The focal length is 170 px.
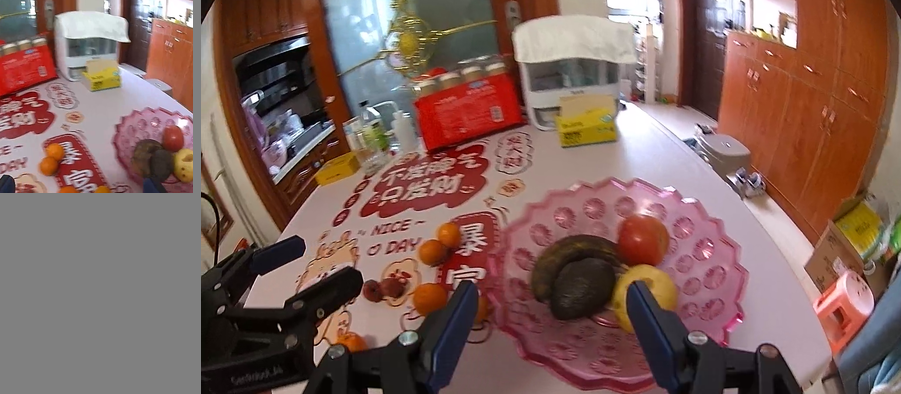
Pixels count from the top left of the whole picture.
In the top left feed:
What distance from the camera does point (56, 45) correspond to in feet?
2.33

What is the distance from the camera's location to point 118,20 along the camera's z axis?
2.229 feet

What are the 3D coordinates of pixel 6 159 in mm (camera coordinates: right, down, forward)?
(-209, 139, 325)

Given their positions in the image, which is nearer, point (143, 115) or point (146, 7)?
point (143, 115)

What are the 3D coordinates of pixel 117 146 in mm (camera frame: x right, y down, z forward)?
(41, 90, 295)

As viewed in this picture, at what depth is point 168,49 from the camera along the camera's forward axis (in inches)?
77.93

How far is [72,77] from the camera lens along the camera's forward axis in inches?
27.66

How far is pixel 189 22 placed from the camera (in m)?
1.68

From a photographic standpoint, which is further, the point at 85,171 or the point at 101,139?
the point at 101,139

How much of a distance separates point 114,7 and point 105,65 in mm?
2963

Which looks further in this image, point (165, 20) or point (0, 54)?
point (165, 20)

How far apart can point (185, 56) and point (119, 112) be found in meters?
1.70

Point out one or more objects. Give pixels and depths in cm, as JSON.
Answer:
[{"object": "yellow tissue box", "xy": [102, 78], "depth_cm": 63.1}, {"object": "white appliance", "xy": [91, 43], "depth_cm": 67.8}]

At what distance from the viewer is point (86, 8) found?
2.493ft

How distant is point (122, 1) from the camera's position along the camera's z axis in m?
2.93

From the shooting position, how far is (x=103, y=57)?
698 millimetres

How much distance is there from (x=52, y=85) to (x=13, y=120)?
0.26 meters

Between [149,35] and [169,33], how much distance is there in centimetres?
99.2
